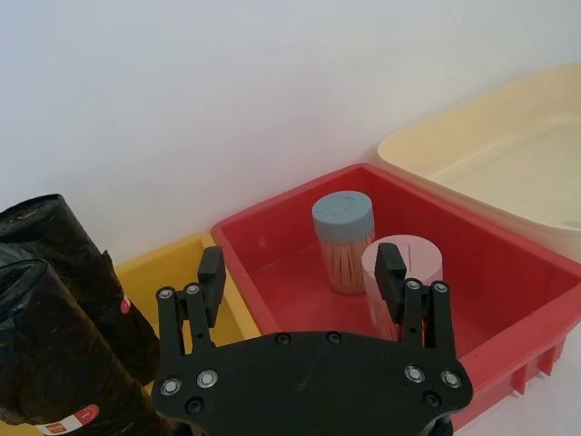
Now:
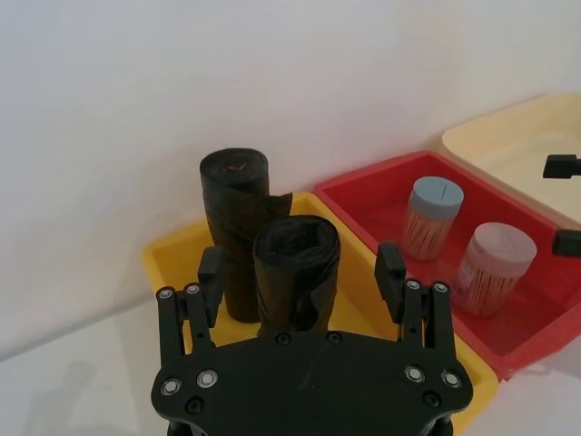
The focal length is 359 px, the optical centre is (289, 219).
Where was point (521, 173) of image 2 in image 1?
[504, 171]
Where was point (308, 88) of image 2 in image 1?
[166, 122]
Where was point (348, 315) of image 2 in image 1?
hidden
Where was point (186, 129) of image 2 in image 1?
[27, 186]
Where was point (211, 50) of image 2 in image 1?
[24, 102]
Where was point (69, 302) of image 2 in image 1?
out of view
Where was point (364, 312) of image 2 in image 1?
hidden
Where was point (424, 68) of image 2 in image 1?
[322, 76]
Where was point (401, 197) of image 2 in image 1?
hidden
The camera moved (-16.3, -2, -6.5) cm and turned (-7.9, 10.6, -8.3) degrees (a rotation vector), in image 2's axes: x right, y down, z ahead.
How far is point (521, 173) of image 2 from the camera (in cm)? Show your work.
Same point in image 1: (504, 171)
Lens distortion: small
With the camera's turn undone = (504, 171) rotated by (7.9, -10.6, 8.3) degrees = (433, 151)
Parallax in x = 433 − 521 = -88 px
Pixels from centre = 433 − 289 = 144 px
Depth = (focal length × move right − pixels from centre × move ahead) ÷ parallax = (359 × (-16.3) − 144 × (-6.5)) ÷ (-88) = (-5851.7 − (-936)) ÷ (-88) = -4915.7 ÷ (-88) = 55.9 cm
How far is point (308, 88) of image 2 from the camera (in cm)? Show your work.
Same point in image 1: (166, 122)
Lens distortion: small
With the camera's turn undone = (166, 122) rotated by (7.9, -10.6, 8.3) degrees = (99, 31)
Parallax in x = 99 − 308 = -209 px
Pixels from centre = 99 − 289 = -190 px
Depth = (focal length × move right − pixels from centre × move ahead) ÷ parallax = (359 × (-16.3) − (-190) × (-6.5)) ÷ (-209) = (-5851.7 − 1235) ÷ (-209) = -7086.7 ÷ (-209) = 33.9 cm
